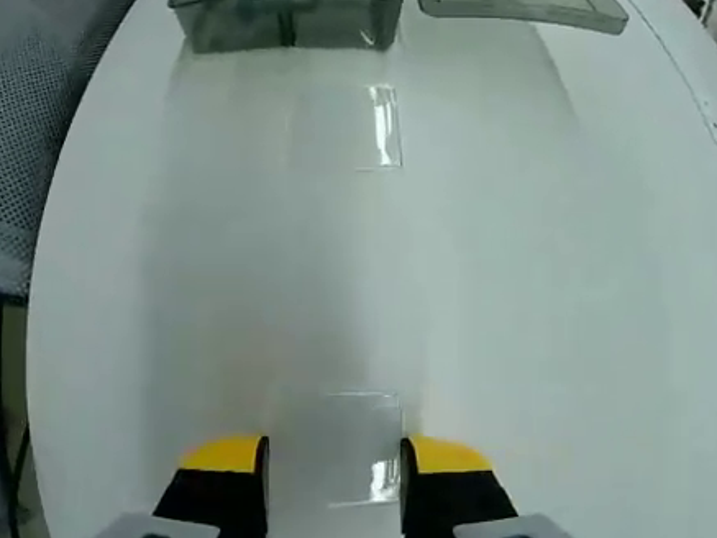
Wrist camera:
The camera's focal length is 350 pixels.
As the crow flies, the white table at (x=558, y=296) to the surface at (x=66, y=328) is 23.1 cm.
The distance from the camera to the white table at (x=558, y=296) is 14.1 cm.
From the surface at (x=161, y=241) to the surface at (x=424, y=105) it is 13.9 cm.
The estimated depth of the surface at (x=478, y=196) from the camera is 14.8 cm.
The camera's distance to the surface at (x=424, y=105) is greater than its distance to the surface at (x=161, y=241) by 2.6 cm.
